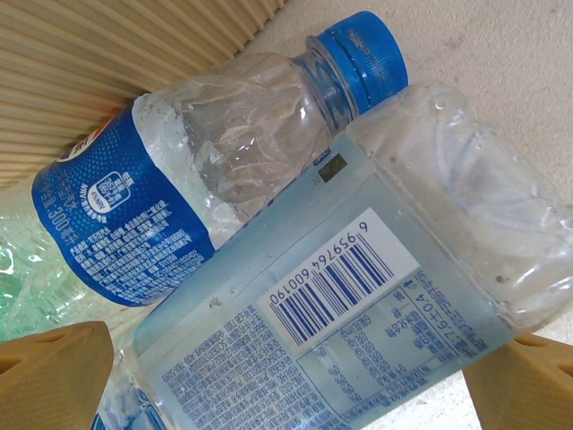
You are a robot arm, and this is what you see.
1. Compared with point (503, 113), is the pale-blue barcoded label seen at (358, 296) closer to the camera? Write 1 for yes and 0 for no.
1
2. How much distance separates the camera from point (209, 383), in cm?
8.4 centimetres
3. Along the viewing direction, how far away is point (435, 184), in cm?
7.0 centimetres
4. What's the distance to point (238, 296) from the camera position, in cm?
8.1 centimetres
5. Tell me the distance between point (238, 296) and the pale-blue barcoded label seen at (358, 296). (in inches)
1.1 inches
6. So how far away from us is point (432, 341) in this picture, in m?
0.070 metres
